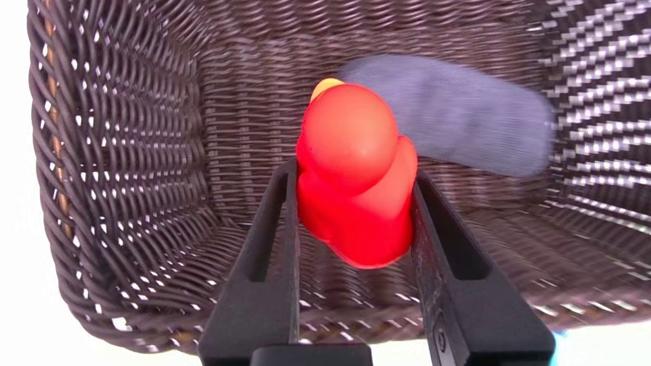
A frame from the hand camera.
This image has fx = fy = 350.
Query: Estimate the distance from the camera to the point at 372,181.
a: 0.10 meters b: 0.07 meters
Result: a
Query: What distance separates the point at 592,75 from the camera?
a: 0.13 meters b: 0.20 meters
Result: b
Query: What's the distance to the point at 596,306 from the camera position?
a: 0.14 meters b: 0.20 meters
Result: a
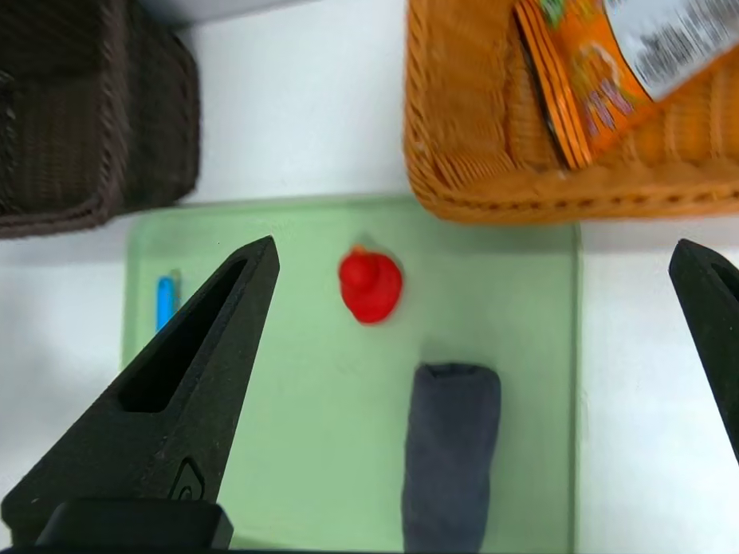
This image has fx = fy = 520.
Query: Estimate the distance from the camera to the point at 41,93.
a: 2.64 meters b: 1.21 meters c: 5.80 meters d: 0.55 meters
Result: d
Query: What distance separates the point at 659,249 from the camera?
a: 0.47 meters b: 0.29 meters
Result: b
Query: What's the distance to the point at 609,85 from the camera position?
a: 0.26 meters b: 0.03 meters c: 0.06 meters d: 0.12 meters
Result: a
